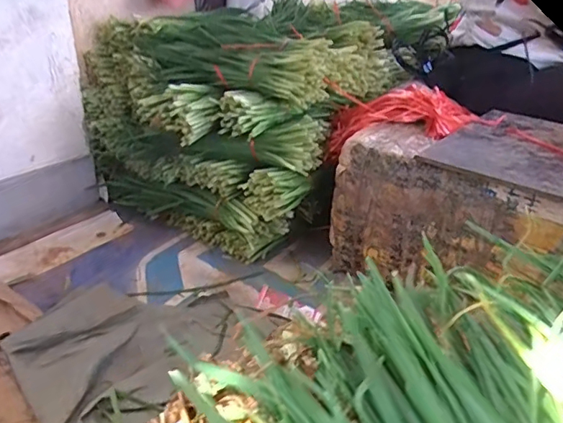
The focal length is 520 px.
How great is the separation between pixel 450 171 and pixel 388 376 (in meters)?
0.64

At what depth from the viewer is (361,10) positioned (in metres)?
2.01

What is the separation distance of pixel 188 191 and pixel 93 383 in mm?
524

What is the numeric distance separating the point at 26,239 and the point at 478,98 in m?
1.08

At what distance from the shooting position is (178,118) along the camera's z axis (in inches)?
42.49

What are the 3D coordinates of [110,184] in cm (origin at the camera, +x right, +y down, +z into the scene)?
(-43.2, -6.7, 131.5)

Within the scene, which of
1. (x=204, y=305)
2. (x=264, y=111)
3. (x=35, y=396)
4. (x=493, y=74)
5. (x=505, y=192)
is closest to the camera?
(x=35, y=396)

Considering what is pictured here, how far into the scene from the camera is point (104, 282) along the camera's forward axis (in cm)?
102.4

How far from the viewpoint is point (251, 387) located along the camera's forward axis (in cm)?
30.9

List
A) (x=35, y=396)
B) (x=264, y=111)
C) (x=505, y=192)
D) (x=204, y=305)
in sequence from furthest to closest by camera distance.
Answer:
(x=264, y=111) → (x=204, y=305) → (x=505, y=192) → (x=35, y=396)

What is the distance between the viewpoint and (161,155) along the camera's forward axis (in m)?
1.19

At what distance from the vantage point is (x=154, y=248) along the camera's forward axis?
1135 mm

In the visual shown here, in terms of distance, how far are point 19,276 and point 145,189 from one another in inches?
12.63

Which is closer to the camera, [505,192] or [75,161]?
[505,192]

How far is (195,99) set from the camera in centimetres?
109.9

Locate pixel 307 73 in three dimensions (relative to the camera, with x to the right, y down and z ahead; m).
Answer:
(0.049, -0.265, 1.005)

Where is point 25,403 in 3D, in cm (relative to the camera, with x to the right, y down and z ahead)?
(-37.0, 27.8, 75.4)

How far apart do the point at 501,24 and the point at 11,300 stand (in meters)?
1.18

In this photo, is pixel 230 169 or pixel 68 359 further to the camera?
pixel 230 169

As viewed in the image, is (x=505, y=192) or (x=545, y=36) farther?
(x=545, y=36)

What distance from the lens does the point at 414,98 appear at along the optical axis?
1.08m

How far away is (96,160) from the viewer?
1327mm

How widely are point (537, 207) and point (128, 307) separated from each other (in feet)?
2.32
